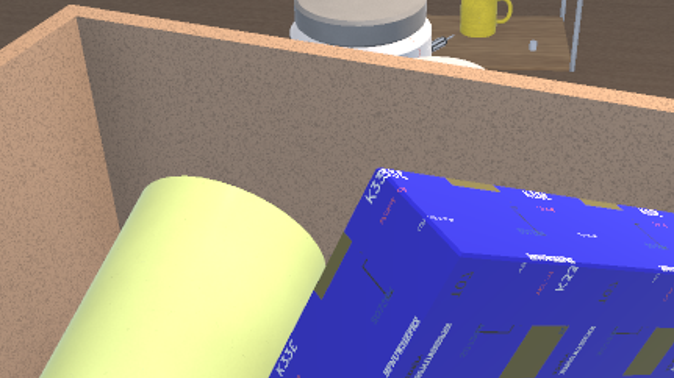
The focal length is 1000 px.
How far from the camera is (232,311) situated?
0.316 metres

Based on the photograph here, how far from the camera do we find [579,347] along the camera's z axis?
0.283 m

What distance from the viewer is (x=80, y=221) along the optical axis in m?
0.498

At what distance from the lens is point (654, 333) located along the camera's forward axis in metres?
0.301

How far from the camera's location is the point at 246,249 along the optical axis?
32.7 cm

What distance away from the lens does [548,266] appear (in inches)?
9.85
